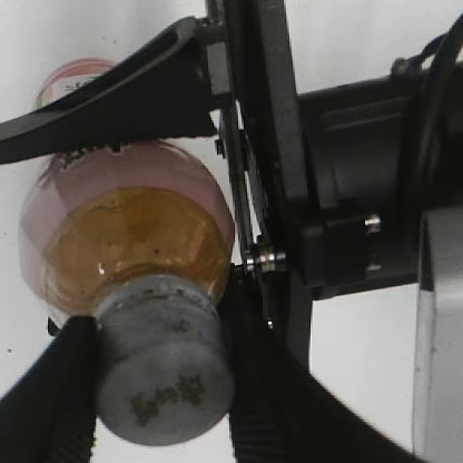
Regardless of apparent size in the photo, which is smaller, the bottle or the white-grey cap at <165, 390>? The white-grey cap
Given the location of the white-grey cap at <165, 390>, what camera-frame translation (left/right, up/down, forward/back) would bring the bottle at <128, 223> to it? Right 9 millimetres; down 33 millimetres; back 27 millimetres
